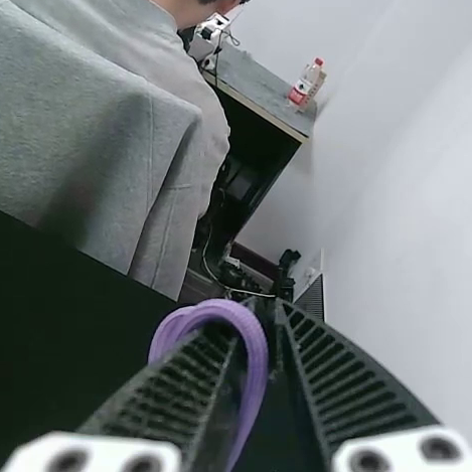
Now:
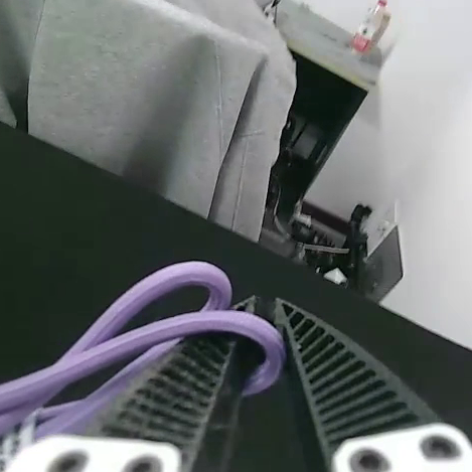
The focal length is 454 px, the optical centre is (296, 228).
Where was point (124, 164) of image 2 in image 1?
[44, 211]
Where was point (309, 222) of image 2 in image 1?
[238, 265]
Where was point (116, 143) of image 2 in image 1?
[38, 187]
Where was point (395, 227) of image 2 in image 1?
[320, 275]
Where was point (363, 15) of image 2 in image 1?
[301, 71]
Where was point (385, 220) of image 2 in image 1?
[312, 268]
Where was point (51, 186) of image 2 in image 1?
out of view
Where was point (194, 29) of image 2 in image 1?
[130, 87]
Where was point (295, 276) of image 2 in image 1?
hidden
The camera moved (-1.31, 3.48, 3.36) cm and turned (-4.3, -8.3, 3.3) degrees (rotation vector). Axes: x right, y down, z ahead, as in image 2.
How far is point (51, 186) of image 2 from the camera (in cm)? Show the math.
In image 1: out of view, so can't triangulate
Depth ~ 50.9 cm
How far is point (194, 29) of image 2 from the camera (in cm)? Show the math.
In image 1: (130, 87)
Lens distortion: small
Without the rotation = (130, 87) rotated by (4.3, 8.3, -3.3) degrees = (190, 63)
Shift in y = 63 - 29 = 34 px
Pixels from centre = 63 - 228 = -165 px
Depth = (focal length * move down - pixels from centre * move ahead) / shift = (454 * 3.48 - (-165) * 3.36) / 34 = (1579.92 - (-554.4)) / 34 = 2134.32 / 34 = 62.8 cm
